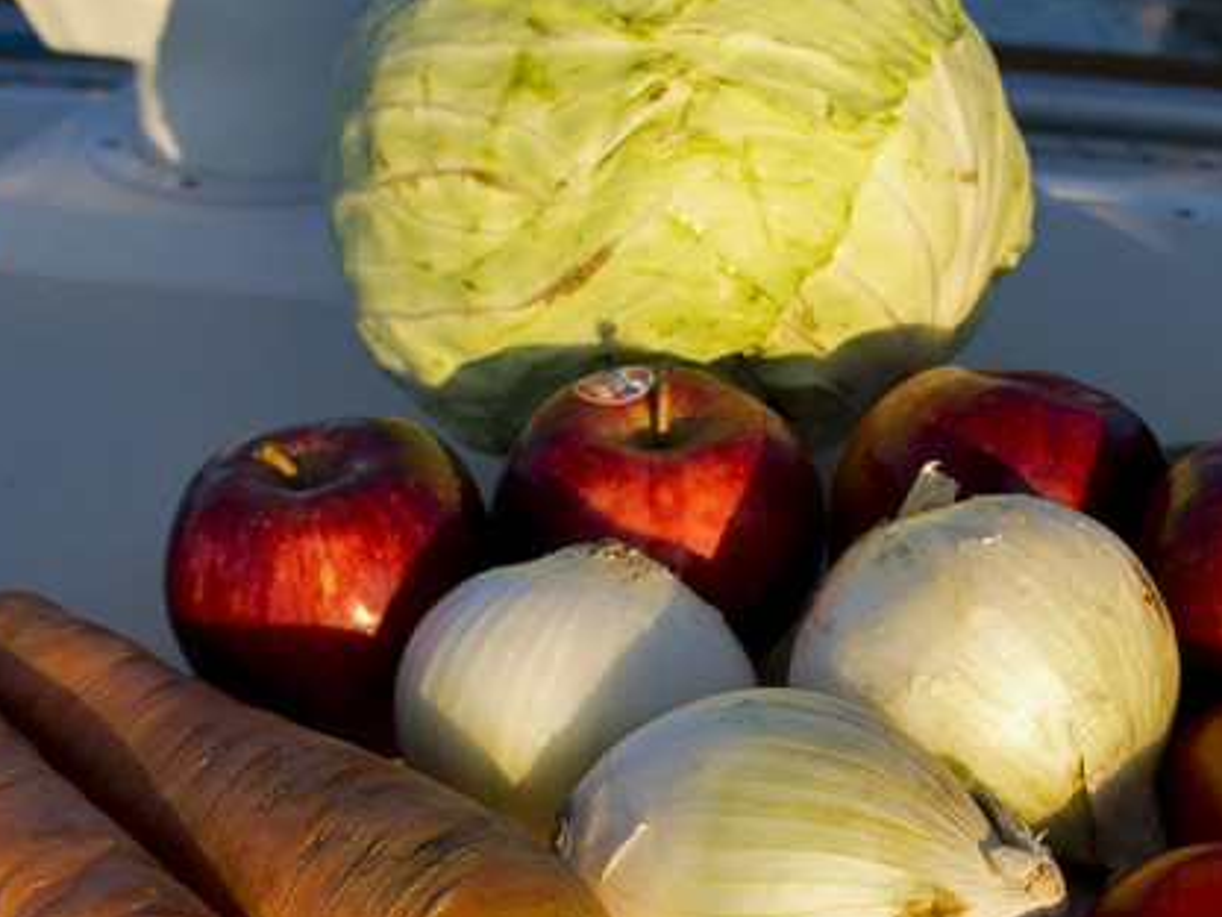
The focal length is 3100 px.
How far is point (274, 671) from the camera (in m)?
0.692
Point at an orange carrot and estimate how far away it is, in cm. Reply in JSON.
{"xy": [324, 868], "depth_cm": 61.0}
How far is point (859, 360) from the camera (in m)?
0.802
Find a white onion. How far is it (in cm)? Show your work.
Pixel: (797, 871)
Edges: (556, 836), (1050, 912)
Apparent size = √((1050 - 556)² + (912 - 836)²) = 500 px
Real size ≈ 9.7 cm
Depth = focal length × real size / apparent size = 3100 × 9.7 / 500 = 60.1 cm
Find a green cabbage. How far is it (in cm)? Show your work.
Pixel: (671, 139)
Edges: (330, 151), (1011, 121)
Apparent size = √((1011 - 330)² + (151 - 121)²) = 682 px
Real size ≈ 17.0 cm
Depth = focal length × real size / apparent size = 3100 × 17.0 / 682 = 77.3 cm
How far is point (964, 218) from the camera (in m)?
0.805
